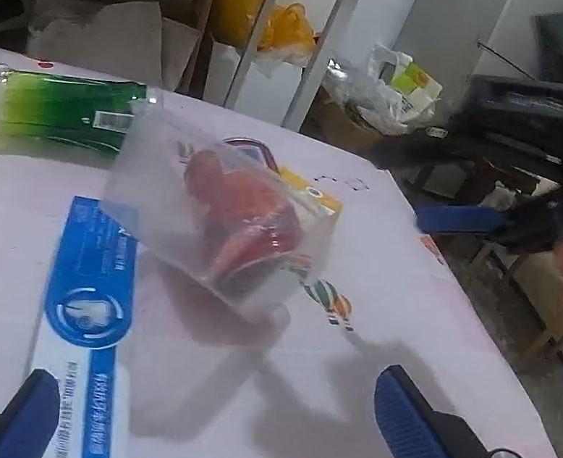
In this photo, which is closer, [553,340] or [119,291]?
[119,291]

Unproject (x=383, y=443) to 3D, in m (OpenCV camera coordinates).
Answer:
(0.067, 0.130, 0.249)

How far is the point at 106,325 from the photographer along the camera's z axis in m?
0.20

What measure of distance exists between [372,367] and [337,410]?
0.05 metres

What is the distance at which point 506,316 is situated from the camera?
1478 millimetres

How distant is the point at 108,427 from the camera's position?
0.515 ft

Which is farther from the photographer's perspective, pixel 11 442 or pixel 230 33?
pixel 230 33

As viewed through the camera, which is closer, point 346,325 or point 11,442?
point 11,442

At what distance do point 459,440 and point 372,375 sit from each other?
0.22 meters

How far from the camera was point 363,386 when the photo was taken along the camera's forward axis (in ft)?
0.93

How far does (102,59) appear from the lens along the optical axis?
43.68 inches

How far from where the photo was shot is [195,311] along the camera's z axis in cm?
27.6

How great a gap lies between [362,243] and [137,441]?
11.86 inches

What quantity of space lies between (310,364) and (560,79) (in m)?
0.23

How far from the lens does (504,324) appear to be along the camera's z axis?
1.43 metres

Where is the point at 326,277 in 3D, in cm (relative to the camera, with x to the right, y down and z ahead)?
(3.7, 3.9, 36.4)

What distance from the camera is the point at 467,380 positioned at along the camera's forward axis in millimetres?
331

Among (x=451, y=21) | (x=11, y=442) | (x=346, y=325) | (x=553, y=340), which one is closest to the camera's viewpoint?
(x=11, y=442)

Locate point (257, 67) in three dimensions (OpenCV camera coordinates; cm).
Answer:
(-7.8, -60.7, 159.4)

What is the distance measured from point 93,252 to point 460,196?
1.55 metres

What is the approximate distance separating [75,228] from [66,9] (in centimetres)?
115.5

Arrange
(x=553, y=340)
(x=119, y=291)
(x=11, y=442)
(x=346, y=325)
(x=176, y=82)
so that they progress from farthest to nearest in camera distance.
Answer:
1. (x=553, y=340)
2. (x=176, y=82)
3. (x=346, y=325)
4. (x=119, y=291)
5. (x=11, y=442)

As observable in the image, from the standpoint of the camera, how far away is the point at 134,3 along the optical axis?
1132 mm
